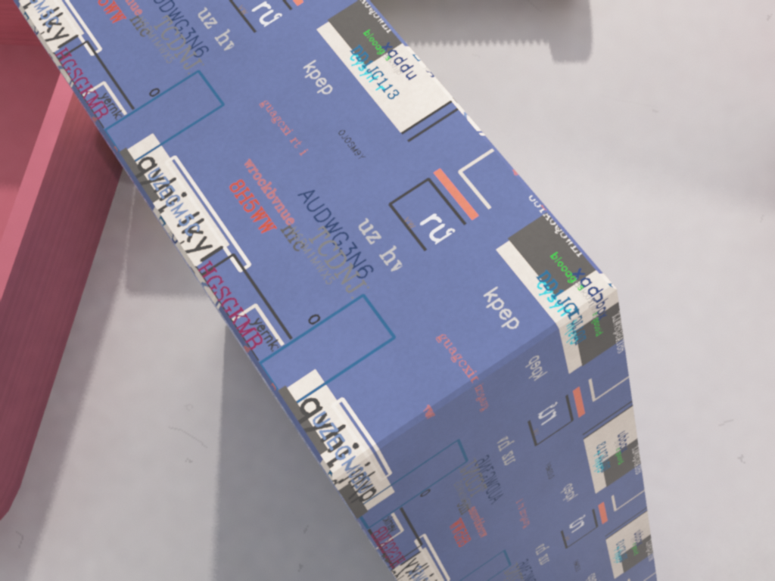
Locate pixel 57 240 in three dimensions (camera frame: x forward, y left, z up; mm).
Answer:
(497, 110, 17)

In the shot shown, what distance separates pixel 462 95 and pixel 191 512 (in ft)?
0.57

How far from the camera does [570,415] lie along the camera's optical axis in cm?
27.7

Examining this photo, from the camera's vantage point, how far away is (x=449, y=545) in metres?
0.29

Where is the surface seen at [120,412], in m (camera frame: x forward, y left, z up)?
(0.493, 0.088, -0.040)

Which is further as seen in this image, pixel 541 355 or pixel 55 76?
pixel 55 76

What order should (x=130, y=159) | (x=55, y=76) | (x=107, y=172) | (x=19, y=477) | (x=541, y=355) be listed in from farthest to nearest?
(x=55, y=76) → (x=107, y=172) → (x=19, y=477) → (x=130, y=159) → (x=541, y=355)

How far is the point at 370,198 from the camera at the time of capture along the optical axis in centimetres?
26.6

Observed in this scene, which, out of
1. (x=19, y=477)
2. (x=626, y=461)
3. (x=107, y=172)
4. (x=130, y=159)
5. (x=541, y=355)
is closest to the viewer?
(x=541, y=355)

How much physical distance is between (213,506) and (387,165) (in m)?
0.23

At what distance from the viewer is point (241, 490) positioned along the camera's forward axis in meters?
0.47

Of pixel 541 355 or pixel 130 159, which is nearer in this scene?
pixel 541 355

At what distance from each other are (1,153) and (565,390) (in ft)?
1.11

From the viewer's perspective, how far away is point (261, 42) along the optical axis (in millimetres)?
287

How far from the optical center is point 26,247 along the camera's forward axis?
47.7cm

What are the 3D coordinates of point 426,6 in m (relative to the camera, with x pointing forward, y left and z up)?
(0.546, -0.014, 0.104)

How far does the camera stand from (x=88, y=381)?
50.1 centimetres

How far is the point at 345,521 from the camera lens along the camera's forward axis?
1.506 ft

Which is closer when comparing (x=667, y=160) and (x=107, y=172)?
(x=667, y=160)

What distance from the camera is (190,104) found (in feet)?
0.93

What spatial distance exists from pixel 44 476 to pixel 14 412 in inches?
0.95

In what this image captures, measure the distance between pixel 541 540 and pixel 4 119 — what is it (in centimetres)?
31.8
